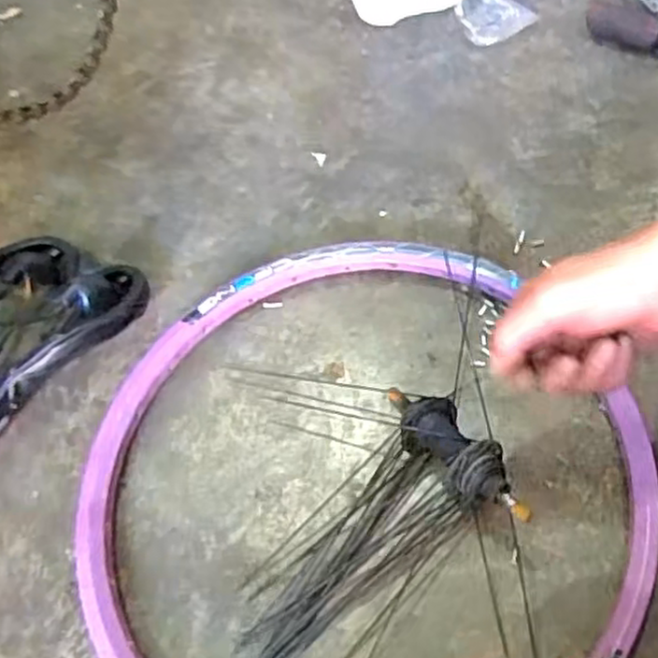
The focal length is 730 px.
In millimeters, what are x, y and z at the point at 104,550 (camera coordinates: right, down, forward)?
(-156, 157, 540)

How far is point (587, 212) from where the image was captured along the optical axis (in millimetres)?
651

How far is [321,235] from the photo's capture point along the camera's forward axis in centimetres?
66.3

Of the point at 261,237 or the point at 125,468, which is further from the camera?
the point at 261,237

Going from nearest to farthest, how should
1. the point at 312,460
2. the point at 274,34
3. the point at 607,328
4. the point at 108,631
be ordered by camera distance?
the point at 607,328 → the point at 108,631 → the point at 312,460 → the point at 274,34

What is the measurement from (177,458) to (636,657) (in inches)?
14.45

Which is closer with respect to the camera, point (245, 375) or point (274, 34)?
point (245, 375)

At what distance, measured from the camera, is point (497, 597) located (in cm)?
50.0

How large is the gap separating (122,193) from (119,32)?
0.201 meters

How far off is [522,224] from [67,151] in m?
0.430

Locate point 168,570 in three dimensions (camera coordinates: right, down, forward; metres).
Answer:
(-0.112, 0.174, 0.541)

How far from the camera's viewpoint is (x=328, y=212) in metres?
0.670

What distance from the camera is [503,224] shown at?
0.653m

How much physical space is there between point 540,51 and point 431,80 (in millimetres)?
122

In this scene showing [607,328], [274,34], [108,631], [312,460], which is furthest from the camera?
[274,34]

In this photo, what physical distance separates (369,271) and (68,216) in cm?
28.2

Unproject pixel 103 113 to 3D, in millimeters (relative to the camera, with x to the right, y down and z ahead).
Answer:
(-212, -207, 746)

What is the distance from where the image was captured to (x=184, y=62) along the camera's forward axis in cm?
78.5

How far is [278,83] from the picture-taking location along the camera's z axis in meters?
0.752

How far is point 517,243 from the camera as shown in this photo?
25.19 inches

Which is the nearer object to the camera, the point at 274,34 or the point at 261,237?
the point at 261,237

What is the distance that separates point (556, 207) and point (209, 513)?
1.316ft

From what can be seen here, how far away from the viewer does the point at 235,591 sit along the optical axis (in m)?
0.529
